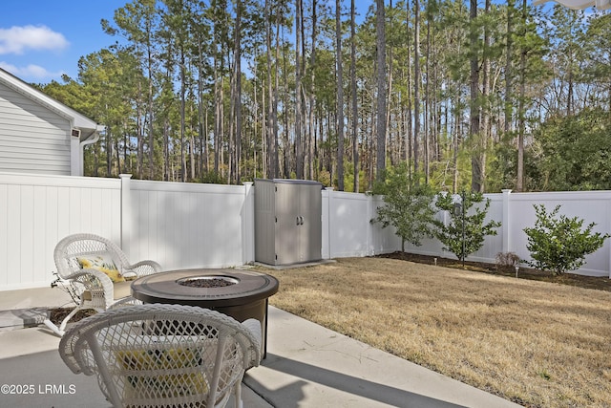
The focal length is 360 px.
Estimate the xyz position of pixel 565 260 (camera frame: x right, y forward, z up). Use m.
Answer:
(4.38, 6.05, -0.95)

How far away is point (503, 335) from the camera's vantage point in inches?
127

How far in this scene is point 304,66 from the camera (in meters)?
17.9

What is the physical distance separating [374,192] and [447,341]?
5.71 meters

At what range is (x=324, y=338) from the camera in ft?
10.5

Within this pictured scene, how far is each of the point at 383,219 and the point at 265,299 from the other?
6332 millimetres

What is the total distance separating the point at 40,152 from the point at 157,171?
30.4 meters

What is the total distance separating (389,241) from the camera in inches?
355

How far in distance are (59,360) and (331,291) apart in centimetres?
309

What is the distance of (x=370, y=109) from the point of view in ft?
85.5

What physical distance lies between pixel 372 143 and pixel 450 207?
1811 centimetres

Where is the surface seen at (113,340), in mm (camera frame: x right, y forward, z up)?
(-722, 1351, -513)

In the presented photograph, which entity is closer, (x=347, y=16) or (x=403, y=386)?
(x=403, y=386)

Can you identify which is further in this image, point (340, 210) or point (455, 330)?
point (340, 210)

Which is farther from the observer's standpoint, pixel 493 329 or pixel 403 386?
pixel 493 329

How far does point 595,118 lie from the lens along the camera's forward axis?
11445mm

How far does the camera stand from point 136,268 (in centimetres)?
427

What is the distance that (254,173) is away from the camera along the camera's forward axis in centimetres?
2931

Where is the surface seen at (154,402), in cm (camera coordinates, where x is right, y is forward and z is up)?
(-60, 143, -79)

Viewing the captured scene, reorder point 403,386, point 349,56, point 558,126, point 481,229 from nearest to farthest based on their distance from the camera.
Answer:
1. point 403,386
2. point 481,229
3. point 558,126
4. point 349,56

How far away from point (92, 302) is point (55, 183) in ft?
8.44

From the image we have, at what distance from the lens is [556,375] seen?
248cm

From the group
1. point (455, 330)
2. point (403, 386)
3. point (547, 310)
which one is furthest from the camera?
point (547, 310)
